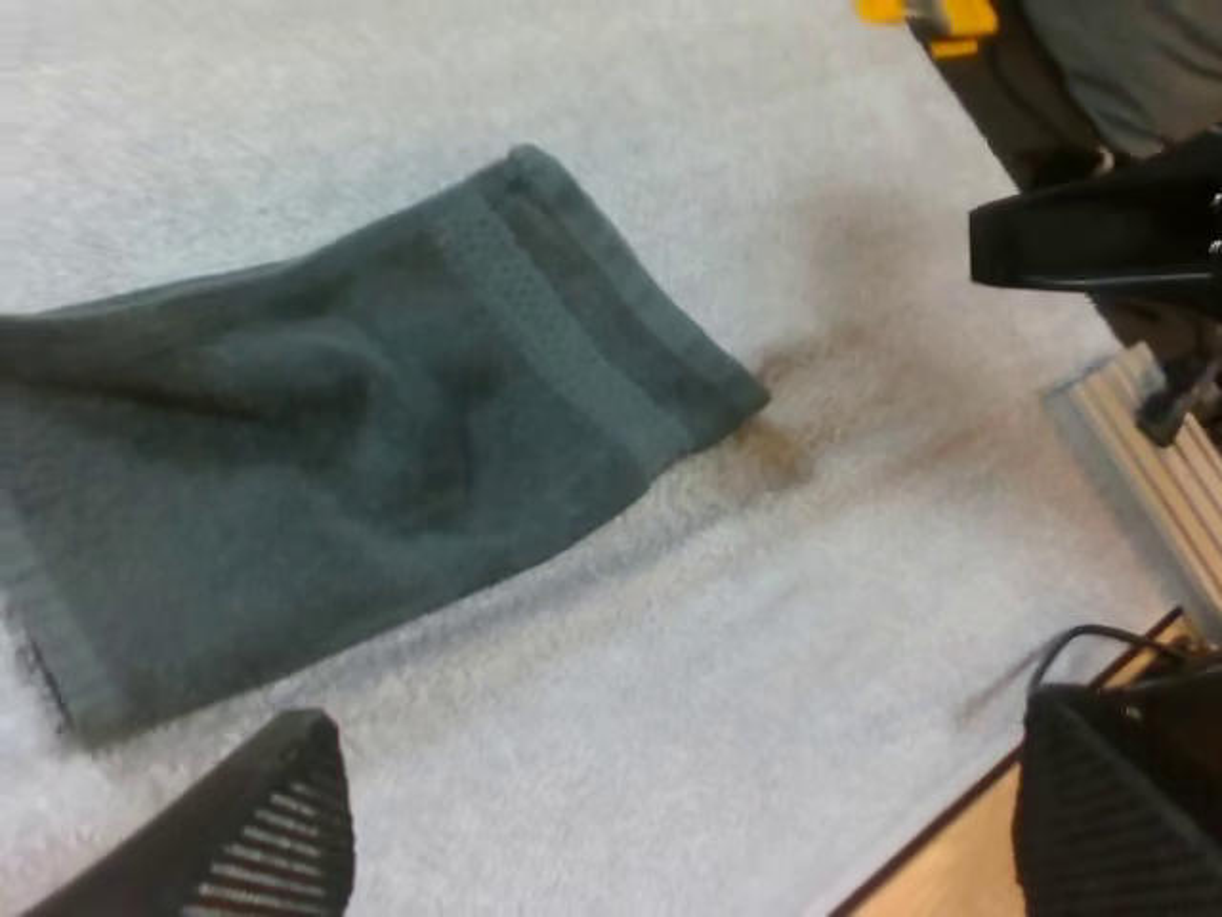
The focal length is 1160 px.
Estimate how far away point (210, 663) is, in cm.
36.5
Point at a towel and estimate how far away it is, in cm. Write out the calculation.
Position in the image: (270, 463)
Opposite edges: (301, 258), (430, 609)
Span in pixels = sqrt((430 - 301)^2 + (609 - 258)^2) = 374 px
True span: about 14.0 cm
Distance from the camera = focal length * true span / span in pixels = 1160 * 14.0 / 374 = 43.4 cm
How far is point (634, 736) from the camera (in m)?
0.422
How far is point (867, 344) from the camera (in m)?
0.560
